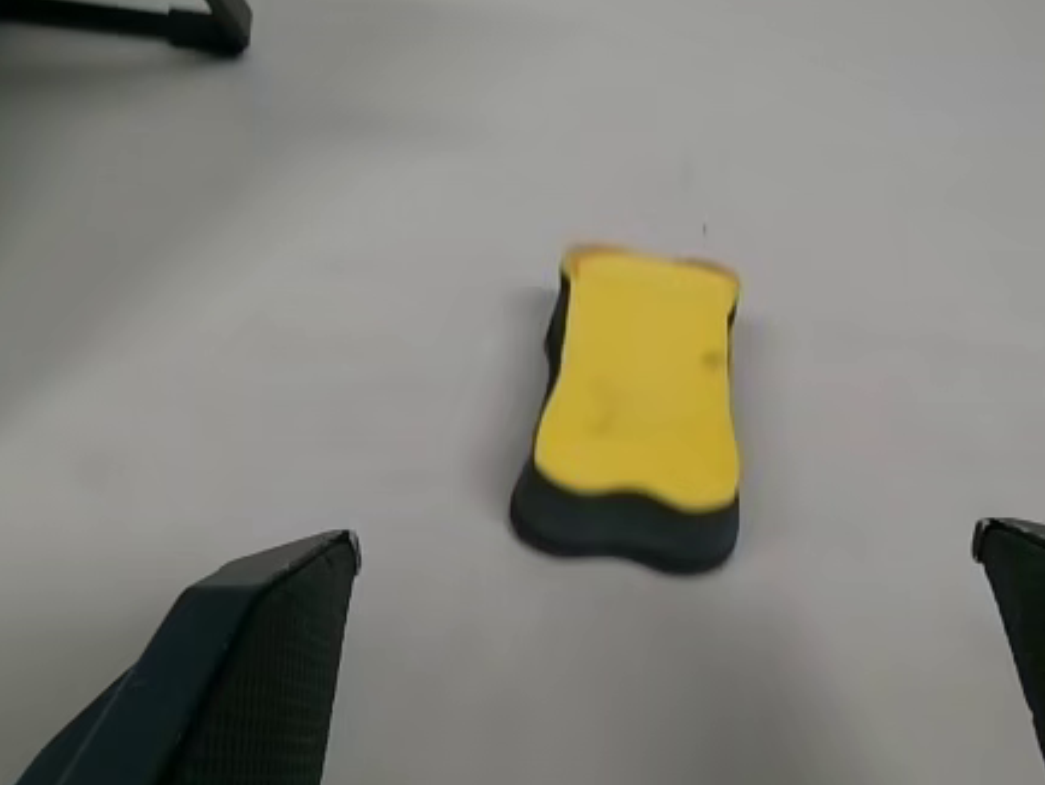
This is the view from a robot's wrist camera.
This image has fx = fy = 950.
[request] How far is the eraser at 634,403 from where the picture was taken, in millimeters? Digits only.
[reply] 173
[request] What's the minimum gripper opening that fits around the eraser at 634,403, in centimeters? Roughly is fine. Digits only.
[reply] 3
